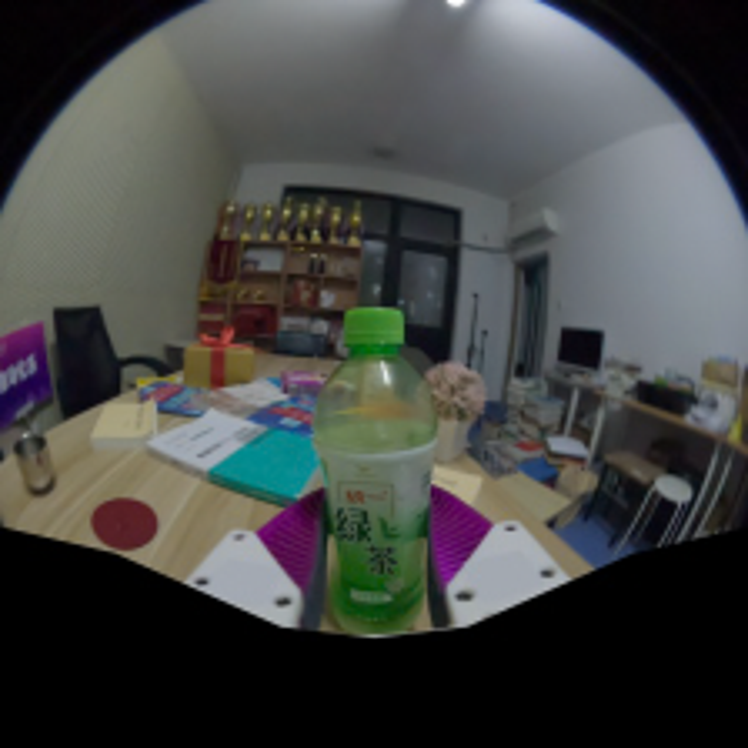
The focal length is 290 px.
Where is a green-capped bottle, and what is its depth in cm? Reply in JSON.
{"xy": [375, 475], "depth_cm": 9.9}
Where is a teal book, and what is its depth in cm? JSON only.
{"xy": [268, 462], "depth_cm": 34.9}
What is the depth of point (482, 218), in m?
3.395
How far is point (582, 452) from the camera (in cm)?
149.3
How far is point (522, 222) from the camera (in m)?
2.846
